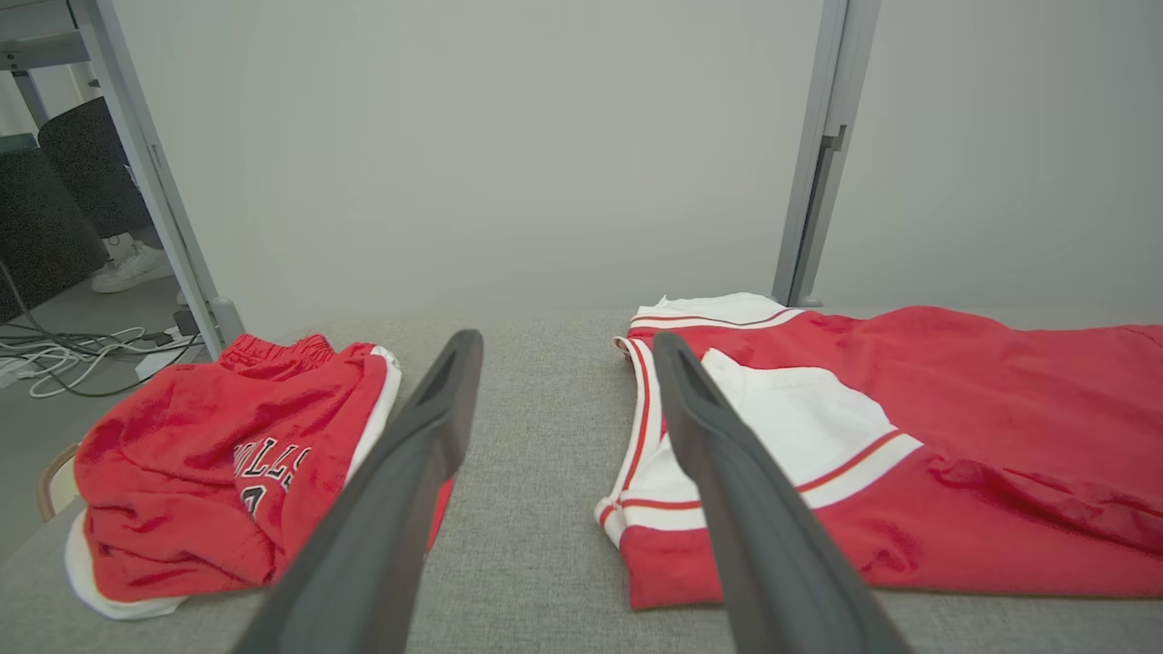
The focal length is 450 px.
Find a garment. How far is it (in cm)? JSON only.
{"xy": [220, 460], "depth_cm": 23.7}
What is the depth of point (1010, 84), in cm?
55.9
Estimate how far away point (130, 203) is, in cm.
139.5
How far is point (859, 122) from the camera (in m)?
0.601
